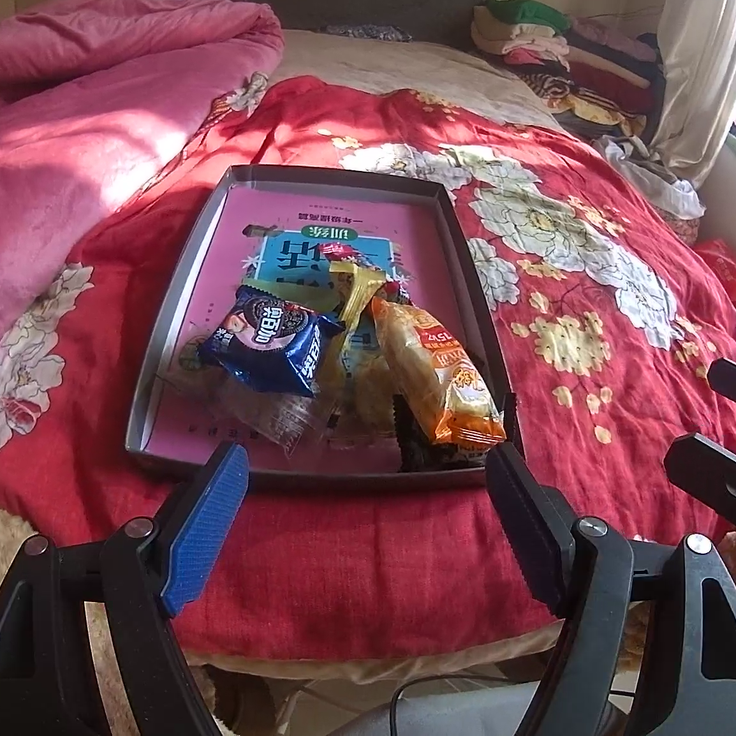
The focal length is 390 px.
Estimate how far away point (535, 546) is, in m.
0.076
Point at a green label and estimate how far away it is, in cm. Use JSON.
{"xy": [323, 233], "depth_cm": 34.9}
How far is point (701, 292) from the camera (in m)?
0.390
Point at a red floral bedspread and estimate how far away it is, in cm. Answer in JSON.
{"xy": [613, 323], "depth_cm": 32.6}
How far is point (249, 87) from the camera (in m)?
0.563
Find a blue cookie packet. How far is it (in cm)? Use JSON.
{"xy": [273, 342], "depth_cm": 19.0}
